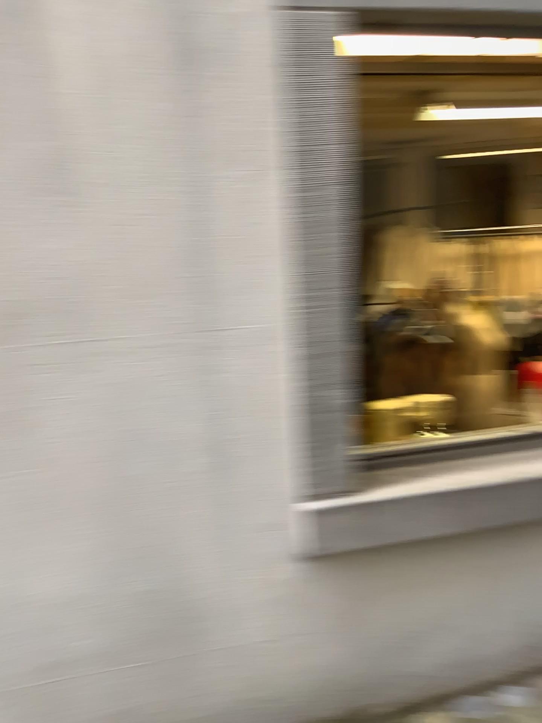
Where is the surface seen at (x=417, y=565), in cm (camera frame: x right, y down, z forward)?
(43, 61, 174)

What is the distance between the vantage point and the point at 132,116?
129 cm

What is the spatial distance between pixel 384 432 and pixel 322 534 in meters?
0.39

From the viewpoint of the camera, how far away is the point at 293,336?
1490 mm

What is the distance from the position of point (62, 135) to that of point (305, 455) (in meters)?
0.94

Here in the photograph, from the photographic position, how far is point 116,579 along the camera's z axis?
4.87 feet

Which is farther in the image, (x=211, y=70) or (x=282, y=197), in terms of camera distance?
(x=282, y=197)

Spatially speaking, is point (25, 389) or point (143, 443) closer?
point (25, 389)

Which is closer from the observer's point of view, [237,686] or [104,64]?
[104,64]

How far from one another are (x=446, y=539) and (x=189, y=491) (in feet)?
2.56

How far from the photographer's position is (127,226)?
133 cm

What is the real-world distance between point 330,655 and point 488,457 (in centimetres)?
74

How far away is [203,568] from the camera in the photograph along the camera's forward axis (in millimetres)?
1545

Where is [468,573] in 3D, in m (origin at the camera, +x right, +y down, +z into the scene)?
(0.59, 0.65, 1.79)

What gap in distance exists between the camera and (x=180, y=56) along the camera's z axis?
4.23 feet

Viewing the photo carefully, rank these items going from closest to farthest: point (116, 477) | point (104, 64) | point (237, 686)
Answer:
point (104, 64)
point (116, 477)
point (237, 686)

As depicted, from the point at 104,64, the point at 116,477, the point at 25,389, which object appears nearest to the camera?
the point at 104,64

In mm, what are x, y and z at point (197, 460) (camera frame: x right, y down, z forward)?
(-178, 263, 1486)

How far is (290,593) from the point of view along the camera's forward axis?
1633 millimetres

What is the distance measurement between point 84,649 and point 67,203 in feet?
3.53

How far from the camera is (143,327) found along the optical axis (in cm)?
139

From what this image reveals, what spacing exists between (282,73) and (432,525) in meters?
1.24

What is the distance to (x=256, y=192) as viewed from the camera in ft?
4.58
